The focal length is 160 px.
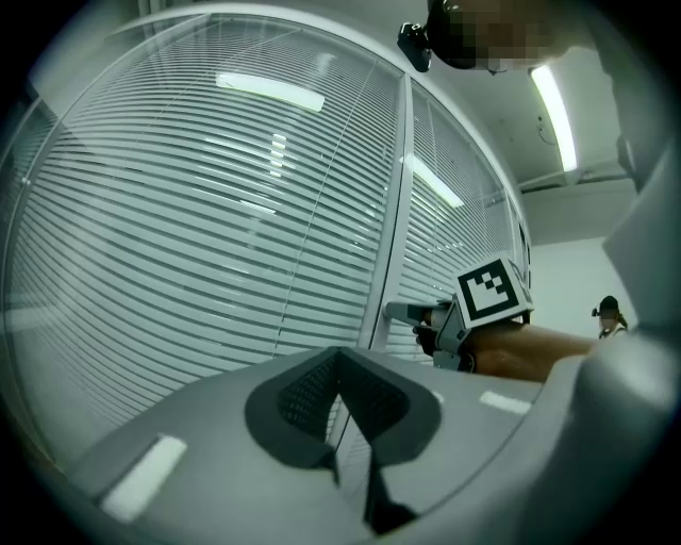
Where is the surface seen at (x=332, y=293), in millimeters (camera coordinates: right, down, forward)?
(-15, 38, 272)

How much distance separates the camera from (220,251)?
0.663ft

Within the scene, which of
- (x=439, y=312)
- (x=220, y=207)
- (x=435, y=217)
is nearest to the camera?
(x=439, y=312)

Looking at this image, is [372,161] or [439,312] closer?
[439,312]

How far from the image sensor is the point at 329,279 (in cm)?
27.2

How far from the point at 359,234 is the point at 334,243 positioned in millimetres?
54

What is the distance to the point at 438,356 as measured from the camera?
169 millimetres

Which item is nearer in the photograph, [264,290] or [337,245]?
[264,290]

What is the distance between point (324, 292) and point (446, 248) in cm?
39.0

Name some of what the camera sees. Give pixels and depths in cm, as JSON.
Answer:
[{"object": "knob", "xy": [399, 313], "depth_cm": 22.4}]

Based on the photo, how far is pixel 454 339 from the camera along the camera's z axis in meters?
0.137

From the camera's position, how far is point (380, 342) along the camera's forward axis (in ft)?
0.892

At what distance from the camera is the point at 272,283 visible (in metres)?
0.233

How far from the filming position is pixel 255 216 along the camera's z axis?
0.740ft

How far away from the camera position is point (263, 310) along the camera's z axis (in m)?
0.223

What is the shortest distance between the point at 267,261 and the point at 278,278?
0.101ft

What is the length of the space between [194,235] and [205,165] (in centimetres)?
12.2

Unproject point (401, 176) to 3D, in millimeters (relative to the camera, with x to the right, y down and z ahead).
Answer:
(138, -218, 325)
